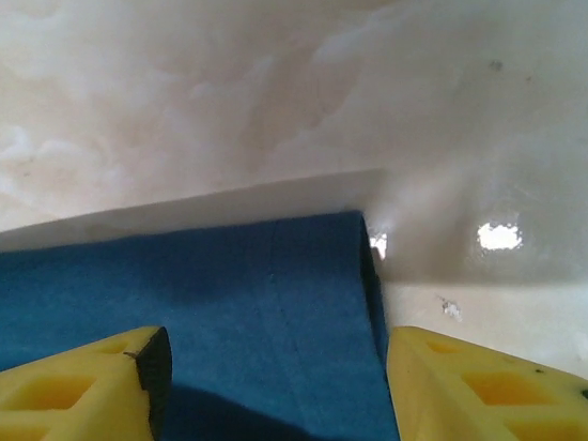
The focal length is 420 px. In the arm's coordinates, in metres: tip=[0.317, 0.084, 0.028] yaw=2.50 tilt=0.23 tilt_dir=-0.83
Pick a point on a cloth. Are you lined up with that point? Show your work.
Cloth: at (269, 307)
Spot straight below the gripper: (290, 307)
Gap right in the picture ≈ -0.006 m
Gap up in the picture ≈ -0.001 m
Picture right, in the arm's axes = (cos(yaw), sin(yaw)) = (cos(2.50), sin(2.50)) = (-0.801, 0.598)
Picture up, in the arm's axes = (-sin(yaw), cos(yaw)) = (-0.598, -0.801)
Move = gap right * picture right + gap up * picture up = -0.006 * (-0.801, 0.598) + (-0.001) * (-0.598, -0.801) = (0.005, -0.003) m
Target = tip + move = (0.317, 0.084) + (0.005, -0.003) = (0.322, 0.081) m
Distance to move = sqrt(0.005^2 + (-0.003)^2) = 0.006 m
Lined up (within 0.02 m)? 0.006 < 0.02, so yes
